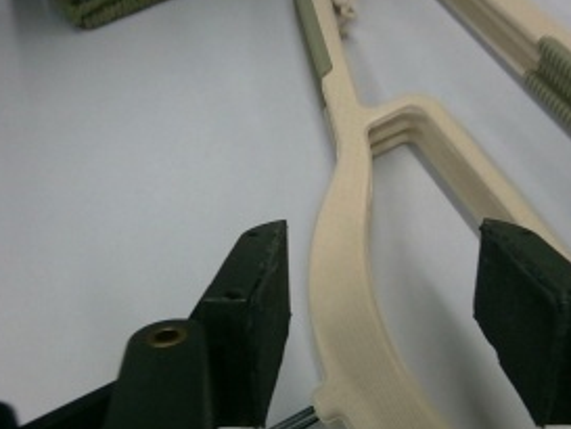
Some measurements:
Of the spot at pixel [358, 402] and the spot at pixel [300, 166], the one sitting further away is the spot at pixel [300, 166].
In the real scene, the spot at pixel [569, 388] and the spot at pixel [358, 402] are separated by 5.8 centimeters, point to point.
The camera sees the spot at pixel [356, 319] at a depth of 12.6 centimeters.
